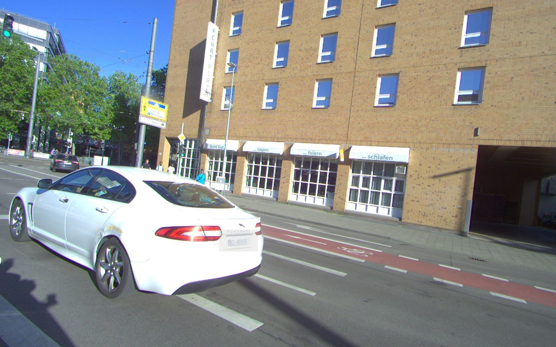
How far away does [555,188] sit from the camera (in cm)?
2878

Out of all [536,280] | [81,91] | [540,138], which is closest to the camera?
[536,280]

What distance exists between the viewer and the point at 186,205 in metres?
3.32

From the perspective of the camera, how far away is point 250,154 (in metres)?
21.6

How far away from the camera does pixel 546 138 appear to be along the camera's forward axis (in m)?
12.9

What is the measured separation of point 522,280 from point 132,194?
9161 millimetres

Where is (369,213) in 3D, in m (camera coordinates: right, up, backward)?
(5.13, -2.20, -16.51)

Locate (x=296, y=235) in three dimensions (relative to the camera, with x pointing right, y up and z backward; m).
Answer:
(0.57, -1.93, -9.34)

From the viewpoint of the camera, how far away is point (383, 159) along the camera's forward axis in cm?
1591

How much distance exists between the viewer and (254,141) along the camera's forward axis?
20.9 meters

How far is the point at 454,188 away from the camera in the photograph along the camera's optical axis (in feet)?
47.4

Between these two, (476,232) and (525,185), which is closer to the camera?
(476,232)

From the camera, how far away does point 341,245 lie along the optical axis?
870cm

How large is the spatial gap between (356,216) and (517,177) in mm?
19243

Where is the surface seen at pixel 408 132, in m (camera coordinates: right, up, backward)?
(6.94, 2.09, -15.75)

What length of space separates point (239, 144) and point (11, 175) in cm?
1334

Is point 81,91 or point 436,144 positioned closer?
point 436,144

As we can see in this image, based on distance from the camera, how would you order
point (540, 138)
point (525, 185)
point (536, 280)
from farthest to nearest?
point (525, 185), point (540, 138), point (536, 280)

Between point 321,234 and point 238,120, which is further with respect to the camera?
point 238,120

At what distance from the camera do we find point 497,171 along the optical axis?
24.2m

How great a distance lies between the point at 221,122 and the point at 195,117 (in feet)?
10.1

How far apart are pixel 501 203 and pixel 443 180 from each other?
1418 centimetres

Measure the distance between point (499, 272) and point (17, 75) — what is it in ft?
207
